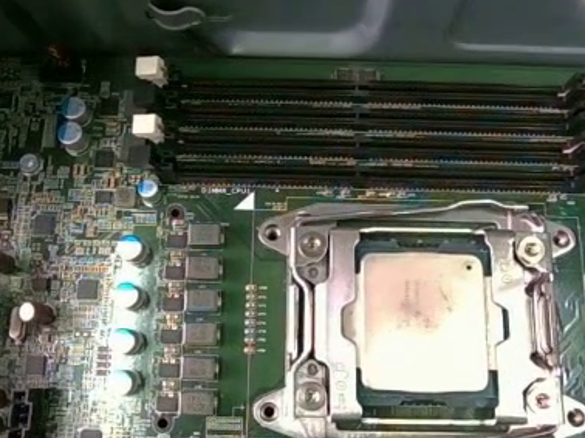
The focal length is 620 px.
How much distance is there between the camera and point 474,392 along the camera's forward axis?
184 millimetres

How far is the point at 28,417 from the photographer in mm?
178

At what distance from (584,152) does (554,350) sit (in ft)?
0.21

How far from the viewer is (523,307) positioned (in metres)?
0.19

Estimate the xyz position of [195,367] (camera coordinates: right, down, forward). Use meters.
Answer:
(-0.029, 0.044, 0.182)

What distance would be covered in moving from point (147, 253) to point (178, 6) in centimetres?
7.9

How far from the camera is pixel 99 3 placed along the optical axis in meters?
0.19

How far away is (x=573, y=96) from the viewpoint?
20.6 cm

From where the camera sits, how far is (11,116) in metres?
0.21

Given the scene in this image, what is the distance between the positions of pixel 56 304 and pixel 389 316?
10.5cm

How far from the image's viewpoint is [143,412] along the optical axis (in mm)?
186

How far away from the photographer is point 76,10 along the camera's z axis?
0.19 m

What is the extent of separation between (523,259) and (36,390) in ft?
0.51

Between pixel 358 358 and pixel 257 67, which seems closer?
pixel 358 358

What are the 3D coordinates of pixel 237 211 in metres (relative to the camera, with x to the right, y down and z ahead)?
(-0.018, -0.002, 0.202)

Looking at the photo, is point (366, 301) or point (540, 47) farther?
point (540, 47)
